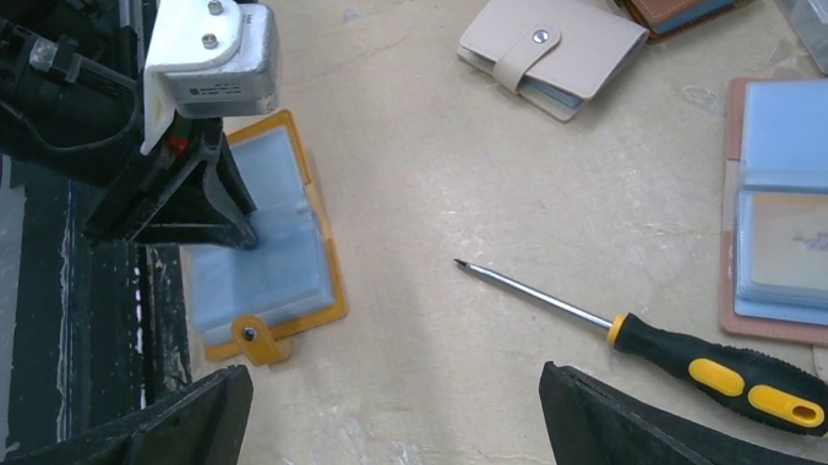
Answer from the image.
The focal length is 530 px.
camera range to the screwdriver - 24 cm
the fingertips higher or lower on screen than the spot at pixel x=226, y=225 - lower
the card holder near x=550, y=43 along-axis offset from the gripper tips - 26 cm
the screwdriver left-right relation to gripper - right
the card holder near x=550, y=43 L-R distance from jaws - 10 cm right
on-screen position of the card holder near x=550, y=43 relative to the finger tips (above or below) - above
